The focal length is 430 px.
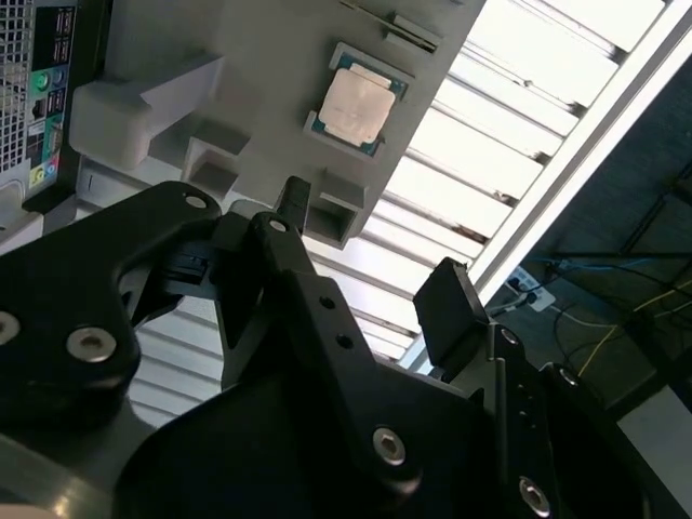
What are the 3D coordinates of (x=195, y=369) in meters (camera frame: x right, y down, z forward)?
(-0.161, 0.121, 0.459)

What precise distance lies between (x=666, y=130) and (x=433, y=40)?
1.14 meters

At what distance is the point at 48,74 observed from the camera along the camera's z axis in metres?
0.27

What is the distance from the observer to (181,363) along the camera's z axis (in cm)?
45.5

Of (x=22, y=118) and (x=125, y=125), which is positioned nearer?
(x=125, y=125)

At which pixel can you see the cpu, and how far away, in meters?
[357, 105], 0.287 meters

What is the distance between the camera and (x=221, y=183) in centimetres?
31.4

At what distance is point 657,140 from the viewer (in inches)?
43.00

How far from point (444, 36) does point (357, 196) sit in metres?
0.12

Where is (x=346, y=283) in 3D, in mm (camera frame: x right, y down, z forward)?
(2, 24, 390)

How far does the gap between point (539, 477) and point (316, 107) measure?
0.911 feet

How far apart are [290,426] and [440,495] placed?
25mm

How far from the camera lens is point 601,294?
133.1 centimetres

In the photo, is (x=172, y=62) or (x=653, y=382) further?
(x=653, y=382)

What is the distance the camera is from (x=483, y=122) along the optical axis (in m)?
0.31

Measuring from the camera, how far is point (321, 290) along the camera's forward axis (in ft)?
0.29

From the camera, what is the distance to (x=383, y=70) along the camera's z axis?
278 mm

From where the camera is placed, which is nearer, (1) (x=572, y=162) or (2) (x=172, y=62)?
(2) (x=172, y=62)

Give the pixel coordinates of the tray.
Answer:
(205, 64)
